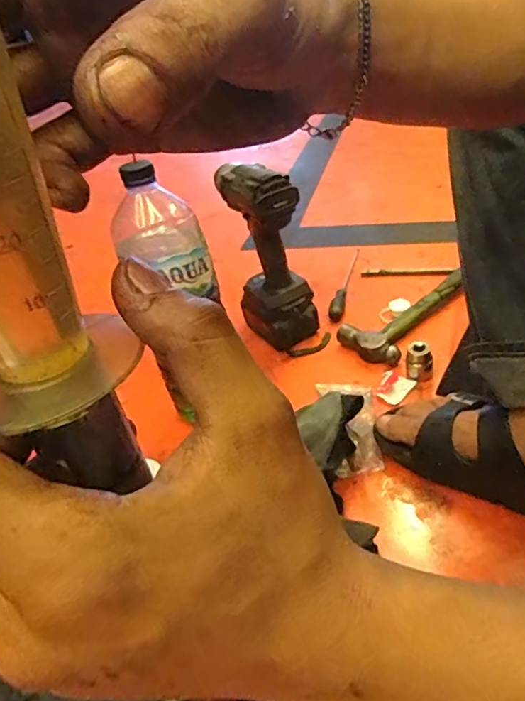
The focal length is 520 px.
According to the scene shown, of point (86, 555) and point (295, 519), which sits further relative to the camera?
point (295, 519)

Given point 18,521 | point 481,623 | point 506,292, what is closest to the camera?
point 18,521

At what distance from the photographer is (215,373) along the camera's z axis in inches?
5.83

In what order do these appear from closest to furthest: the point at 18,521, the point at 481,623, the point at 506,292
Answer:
the point at 18,521 < the point at 481,623 < the point at 506,292

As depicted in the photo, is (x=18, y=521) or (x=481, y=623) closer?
(x=18, y=521)

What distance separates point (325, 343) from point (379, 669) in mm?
620

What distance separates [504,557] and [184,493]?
42.8 cm

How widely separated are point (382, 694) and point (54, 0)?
21.6cm

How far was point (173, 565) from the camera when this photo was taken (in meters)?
0.13

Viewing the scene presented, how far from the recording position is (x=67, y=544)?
125mm

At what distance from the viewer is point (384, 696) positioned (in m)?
0.15

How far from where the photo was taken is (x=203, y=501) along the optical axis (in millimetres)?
140

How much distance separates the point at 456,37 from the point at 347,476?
0.45 m

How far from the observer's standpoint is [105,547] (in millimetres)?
127

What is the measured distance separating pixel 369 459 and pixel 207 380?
454mm

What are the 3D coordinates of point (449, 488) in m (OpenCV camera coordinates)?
(0.192, 0.139, 0.521)

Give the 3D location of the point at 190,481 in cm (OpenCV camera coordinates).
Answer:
(-1.7, 3.3, 14.2)

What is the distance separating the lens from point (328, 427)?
21.10 inches

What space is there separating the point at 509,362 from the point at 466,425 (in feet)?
0.27

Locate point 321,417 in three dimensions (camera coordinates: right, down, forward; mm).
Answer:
(65, 68, 548)

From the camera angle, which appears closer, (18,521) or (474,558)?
(18,521)

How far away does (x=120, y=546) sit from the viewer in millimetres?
128

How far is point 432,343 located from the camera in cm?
70.5
